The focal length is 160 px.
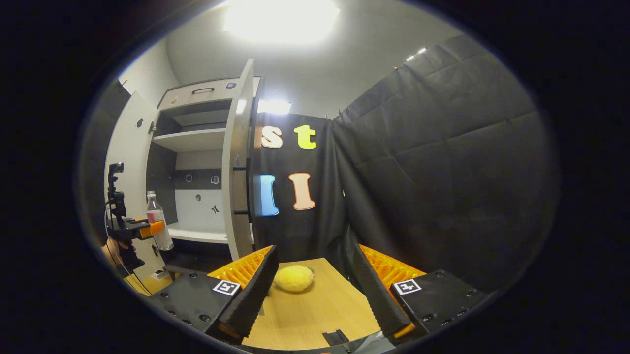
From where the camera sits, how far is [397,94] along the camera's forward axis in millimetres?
697

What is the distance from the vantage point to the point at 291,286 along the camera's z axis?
506 mm

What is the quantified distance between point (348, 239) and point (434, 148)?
3.017 ft

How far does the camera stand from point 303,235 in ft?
3.587

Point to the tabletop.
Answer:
(315, 309)

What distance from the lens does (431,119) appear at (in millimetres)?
532

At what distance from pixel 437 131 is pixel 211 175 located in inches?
45.01

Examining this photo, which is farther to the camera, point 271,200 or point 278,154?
point 278,154

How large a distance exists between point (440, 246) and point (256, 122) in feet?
3.155

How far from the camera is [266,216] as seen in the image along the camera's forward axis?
1015mm

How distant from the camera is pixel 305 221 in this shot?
1119 mm

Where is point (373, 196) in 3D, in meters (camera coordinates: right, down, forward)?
(0.367, 0.114, 0.931)

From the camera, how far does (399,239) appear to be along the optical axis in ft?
2.312

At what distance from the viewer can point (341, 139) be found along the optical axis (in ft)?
4.220

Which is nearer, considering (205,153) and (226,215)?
(226,215)

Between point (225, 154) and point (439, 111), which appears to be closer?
point (225, 154)

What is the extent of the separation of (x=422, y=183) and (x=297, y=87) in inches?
79.96

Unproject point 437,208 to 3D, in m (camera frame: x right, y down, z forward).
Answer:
(0.533, 0.138, 0.525)
